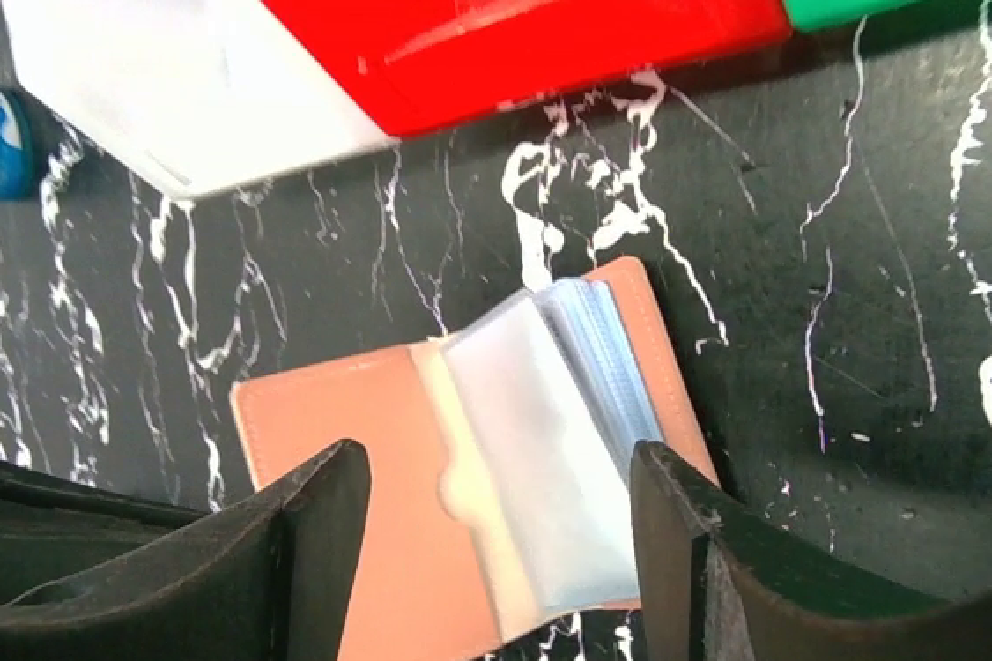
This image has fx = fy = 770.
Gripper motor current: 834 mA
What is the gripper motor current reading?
834 mA

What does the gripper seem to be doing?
reaching for the item between its fingers

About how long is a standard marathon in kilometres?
about 42 km

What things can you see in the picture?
an open card holder, coloured plastic objects, gripper fingers, a dark marbled surface

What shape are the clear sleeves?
rectangular

